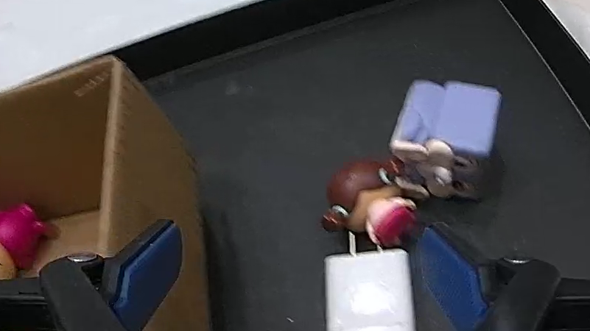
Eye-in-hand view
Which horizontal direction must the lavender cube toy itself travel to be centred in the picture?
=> left
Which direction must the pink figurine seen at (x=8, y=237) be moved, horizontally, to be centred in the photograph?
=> right
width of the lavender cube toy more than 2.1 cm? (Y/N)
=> Y
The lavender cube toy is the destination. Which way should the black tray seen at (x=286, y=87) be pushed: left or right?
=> right
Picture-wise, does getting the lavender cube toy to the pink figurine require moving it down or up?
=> down
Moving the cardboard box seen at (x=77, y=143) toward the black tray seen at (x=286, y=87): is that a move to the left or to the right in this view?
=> right
